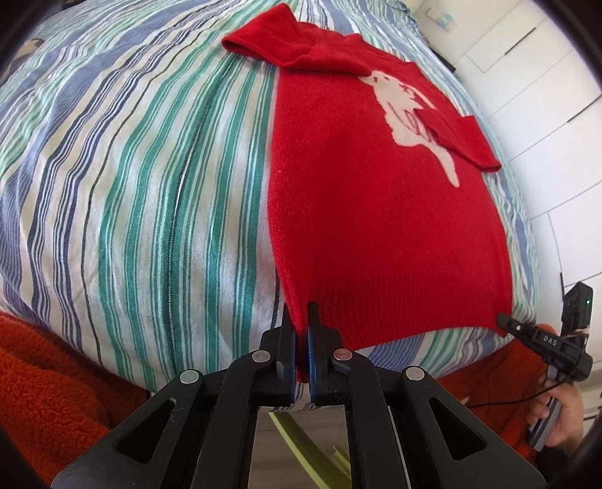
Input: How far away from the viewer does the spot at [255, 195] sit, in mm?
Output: approx. 140 millimetres
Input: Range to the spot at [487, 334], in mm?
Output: approx. 215 millimetres
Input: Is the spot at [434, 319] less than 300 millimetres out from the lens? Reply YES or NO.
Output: YES
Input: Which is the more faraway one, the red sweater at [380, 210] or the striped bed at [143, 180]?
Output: the red sweater
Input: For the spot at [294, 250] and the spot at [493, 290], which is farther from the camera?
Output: the spot at [493, 290]
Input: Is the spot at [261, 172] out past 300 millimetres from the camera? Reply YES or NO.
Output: NO
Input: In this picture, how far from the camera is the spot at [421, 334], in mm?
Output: approx. 167 millimetres
